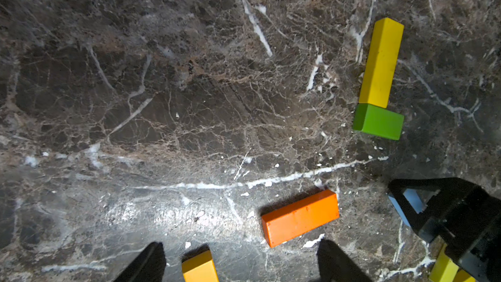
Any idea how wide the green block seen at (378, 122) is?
The true width of the green block seen at (378, 122) is 3.1 cm.
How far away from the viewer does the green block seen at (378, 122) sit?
The green block seen at (378, 122) appears at a camera distance of 23.8 cm.
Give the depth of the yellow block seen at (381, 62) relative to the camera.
The estimated depth of the yellow block seen at (381, 62) from the camera is 23.1 cm.
